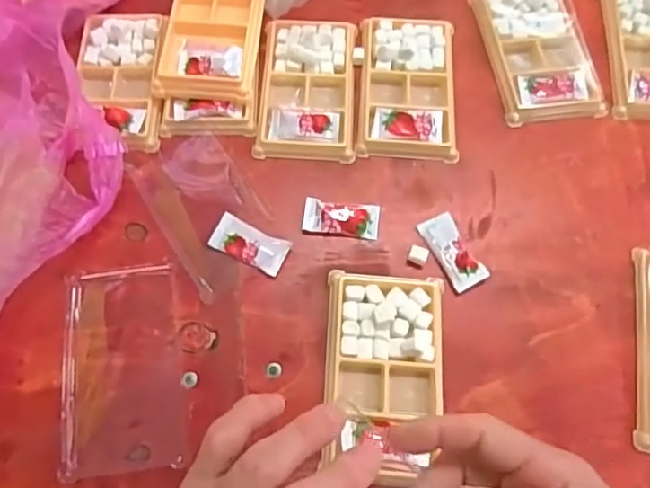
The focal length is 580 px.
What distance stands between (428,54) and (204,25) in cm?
19.3

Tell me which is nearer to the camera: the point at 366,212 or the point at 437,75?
the point at 366,212

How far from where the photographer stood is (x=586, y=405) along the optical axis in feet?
1.313

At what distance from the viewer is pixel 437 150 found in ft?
1.530

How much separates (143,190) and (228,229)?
7.5 centimetres

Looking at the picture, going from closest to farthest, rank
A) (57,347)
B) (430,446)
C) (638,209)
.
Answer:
(430,446) → (57,347) → (638,209)

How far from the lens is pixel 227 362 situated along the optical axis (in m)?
0.404

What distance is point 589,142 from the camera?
479 mm

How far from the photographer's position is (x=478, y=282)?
1.388 ft

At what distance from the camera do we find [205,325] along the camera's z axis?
0.411 m

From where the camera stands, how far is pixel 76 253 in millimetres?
424

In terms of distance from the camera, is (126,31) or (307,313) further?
(126,31)

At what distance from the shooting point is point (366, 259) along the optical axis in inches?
17.11

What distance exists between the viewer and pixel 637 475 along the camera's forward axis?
388 millimetres

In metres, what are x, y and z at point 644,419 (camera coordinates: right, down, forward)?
(0.205, 0.113, 0.396)

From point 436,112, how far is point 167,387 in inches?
11.59

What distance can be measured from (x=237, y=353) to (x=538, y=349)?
208mm

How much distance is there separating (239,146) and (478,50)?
22.7cm

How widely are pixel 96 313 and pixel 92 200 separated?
8.5 cm

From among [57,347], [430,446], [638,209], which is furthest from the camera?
[638,209]

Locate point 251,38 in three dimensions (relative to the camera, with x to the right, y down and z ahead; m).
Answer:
(-0.062, -0.173, 0.478)

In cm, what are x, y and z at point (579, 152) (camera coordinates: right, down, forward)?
(20.2, -7.4, 47.6)
